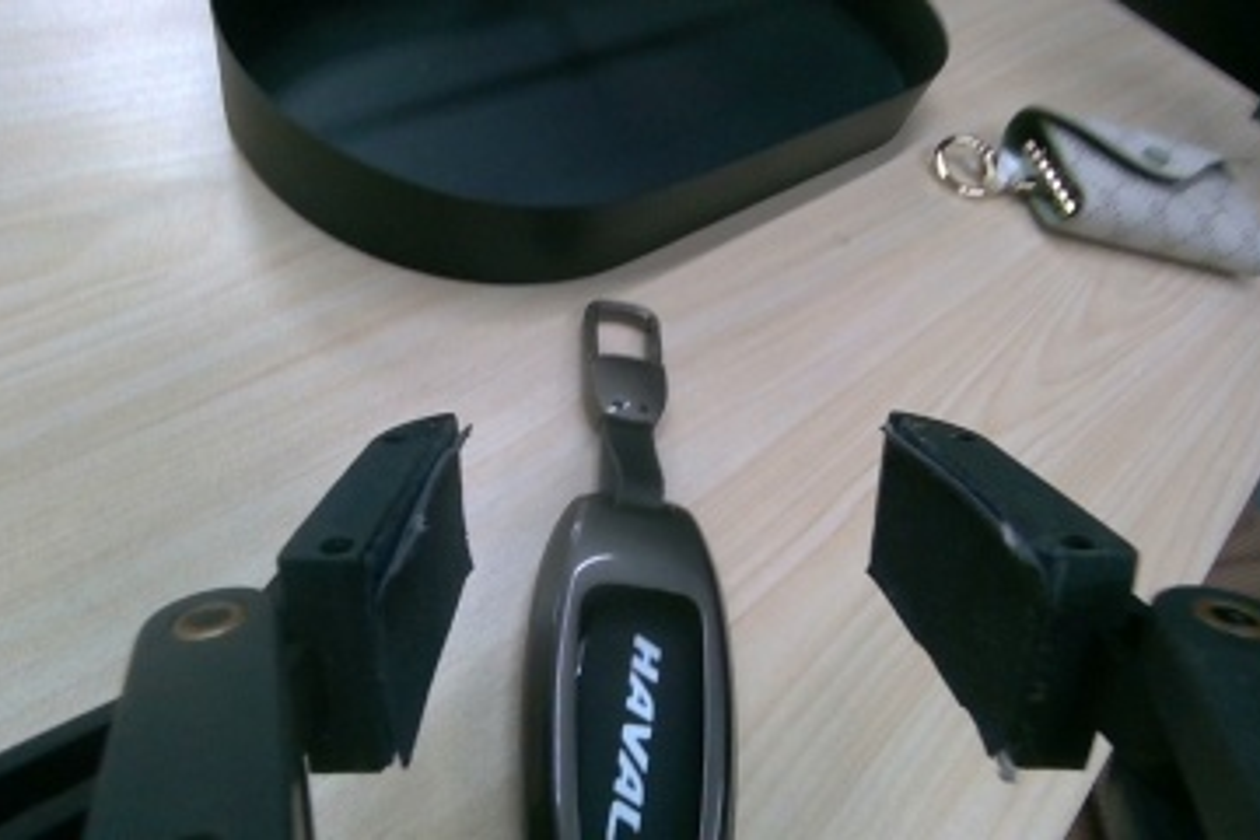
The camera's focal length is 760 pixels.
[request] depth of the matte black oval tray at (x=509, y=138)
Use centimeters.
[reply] Approx. 24.5 centimeters
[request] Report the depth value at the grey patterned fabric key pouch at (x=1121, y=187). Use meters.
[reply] Approx. 0.296 meters
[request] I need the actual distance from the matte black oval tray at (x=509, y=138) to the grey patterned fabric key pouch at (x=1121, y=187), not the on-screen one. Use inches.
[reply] Approx. 9.4 inches
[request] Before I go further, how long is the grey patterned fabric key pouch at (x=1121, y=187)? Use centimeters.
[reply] Approx. 13.5 centimeters
